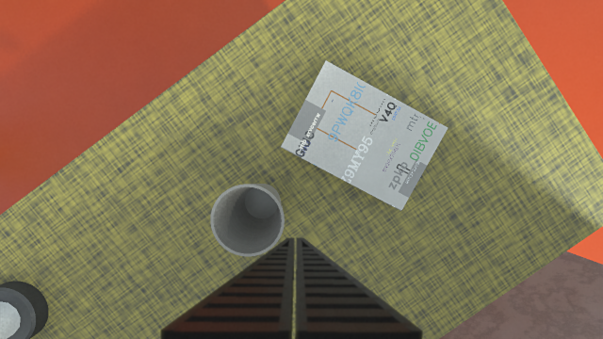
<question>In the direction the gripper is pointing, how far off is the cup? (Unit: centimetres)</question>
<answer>18.2</answer>
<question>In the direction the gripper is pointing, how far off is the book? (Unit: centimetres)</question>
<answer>18.4</answer>
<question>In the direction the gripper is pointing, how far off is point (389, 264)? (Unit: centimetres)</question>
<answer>19.8</answer>
